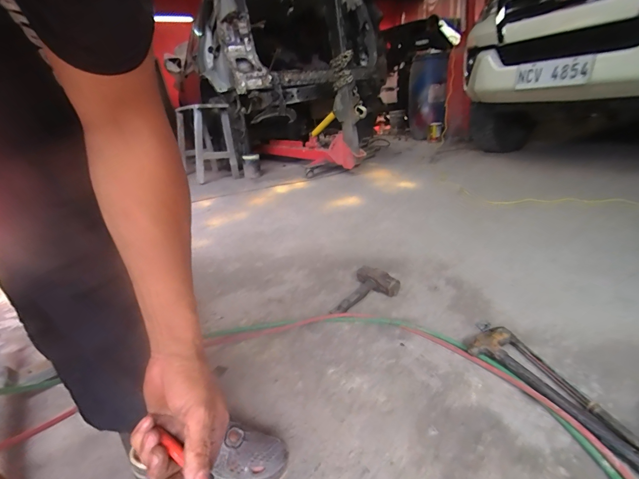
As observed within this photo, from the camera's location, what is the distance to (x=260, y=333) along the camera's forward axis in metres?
0.899

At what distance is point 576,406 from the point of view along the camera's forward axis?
59.2cm

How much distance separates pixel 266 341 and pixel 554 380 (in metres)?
0.702

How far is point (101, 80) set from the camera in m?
0.262

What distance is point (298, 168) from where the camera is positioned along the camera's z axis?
8.980ft

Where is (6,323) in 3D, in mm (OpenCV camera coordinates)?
(-1109, 299, 1118)

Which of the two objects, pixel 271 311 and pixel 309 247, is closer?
pixel 271 311

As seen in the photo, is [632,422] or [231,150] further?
[231,150]

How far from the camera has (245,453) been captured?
0.495m

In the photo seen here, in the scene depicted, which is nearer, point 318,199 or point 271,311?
point 271,311

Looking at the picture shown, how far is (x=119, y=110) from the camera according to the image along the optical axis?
28.5 centimetres

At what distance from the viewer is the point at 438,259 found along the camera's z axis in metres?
1.208

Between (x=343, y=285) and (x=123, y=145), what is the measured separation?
0.840m

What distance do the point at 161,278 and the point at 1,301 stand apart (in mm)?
1524

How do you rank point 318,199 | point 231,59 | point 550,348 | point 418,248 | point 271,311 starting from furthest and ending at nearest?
point 231,59
point 318,199
point 418,248
point 271,311
point 550,348

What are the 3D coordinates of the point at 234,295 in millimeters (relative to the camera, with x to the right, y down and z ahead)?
(-287, 192, 1052)

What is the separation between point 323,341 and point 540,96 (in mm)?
2150

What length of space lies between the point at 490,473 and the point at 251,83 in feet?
8.852

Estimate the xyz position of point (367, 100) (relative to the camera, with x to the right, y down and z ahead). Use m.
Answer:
(0.420, -1.200, 2.704)

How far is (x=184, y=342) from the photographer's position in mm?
317

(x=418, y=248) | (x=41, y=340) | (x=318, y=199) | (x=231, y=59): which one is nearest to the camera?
(x=41, y=340)

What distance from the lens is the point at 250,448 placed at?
0.506 metres

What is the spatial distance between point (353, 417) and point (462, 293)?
570mm
